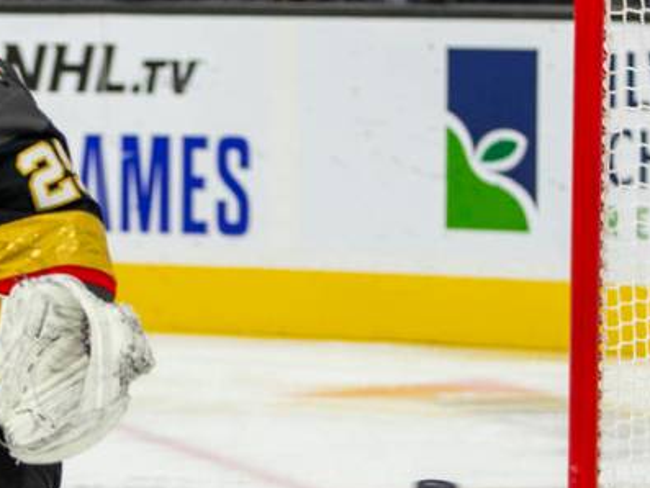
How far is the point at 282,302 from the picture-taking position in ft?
47.4

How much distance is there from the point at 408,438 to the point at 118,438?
641 mm

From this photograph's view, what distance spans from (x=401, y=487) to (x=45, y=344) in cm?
409

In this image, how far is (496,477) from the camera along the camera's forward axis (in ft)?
34.2

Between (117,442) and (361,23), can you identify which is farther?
(361,23)

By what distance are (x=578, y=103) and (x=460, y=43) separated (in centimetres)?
554

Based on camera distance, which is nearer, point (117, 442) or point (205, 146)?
point (117, 442)

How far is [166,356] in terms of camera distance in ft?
45.0

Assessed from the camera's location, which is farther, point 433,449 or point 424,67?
point 424,67

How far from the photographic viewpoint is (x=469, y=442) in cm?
1122

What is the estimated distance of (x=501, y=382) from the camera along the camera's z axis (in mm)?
12903

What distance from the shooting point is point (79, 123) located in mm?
14513

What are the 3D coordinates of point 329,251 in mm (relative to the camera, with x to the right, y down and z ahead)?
(14, 20, 14348)

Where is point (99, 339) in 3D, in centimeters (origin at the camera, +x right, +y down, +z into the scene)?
(-27, 11, 612)

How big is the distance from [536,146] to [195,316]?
1.24m

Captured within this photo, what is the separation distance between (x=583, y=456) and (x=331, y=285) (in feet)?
19.4

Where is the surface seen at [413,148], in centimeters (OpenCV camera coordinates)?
(24, -26, 1412)

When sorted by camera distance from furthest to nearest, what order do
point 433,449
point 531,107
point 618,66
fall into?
point 531,107 > point 433,449 > point 618,66

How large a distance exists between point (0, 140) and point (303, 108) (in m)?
7.97

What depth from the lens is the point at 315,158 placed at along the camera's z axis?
1430 cm

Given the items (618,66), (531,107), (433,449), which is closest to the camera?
(618,66)

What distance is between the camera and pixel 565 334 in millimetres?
13912

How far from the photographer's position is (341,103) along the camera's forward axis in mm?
14261
